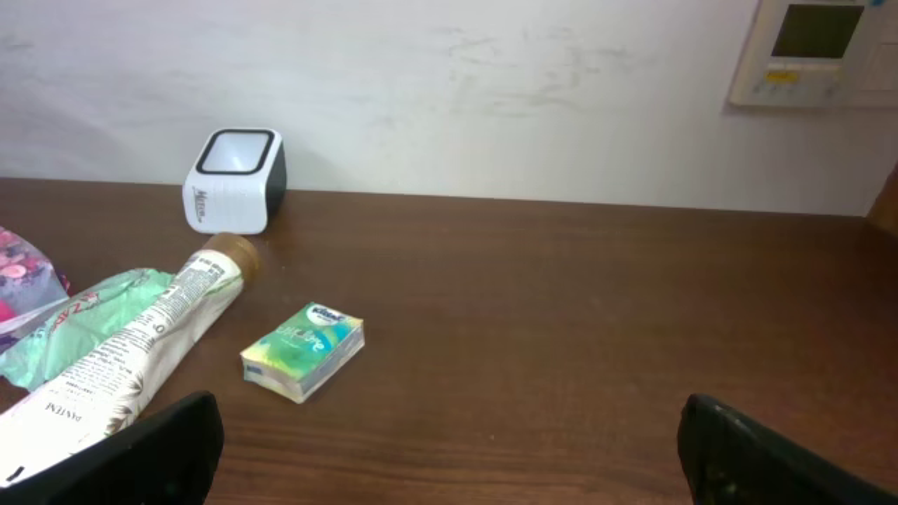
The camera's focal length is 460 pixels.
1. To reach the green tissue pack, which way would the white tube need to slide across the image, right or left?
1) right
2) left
1
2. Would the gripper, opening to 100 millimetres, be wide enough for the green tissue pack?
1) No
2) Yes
2
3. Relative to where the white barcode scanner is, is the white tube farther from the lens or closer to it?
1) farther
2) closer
2
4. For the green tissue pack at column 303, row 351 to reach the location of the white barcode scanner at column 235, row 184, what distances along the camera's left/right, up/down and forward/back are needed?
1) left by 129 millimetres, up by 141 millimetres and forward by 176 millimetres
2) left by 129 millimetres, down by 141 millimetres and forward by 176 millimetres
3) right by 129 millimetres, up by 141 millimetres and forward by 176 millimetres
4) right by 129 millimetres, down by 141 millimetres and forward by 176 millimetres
1
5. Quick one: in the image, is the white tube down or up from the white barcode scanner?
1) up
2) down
2
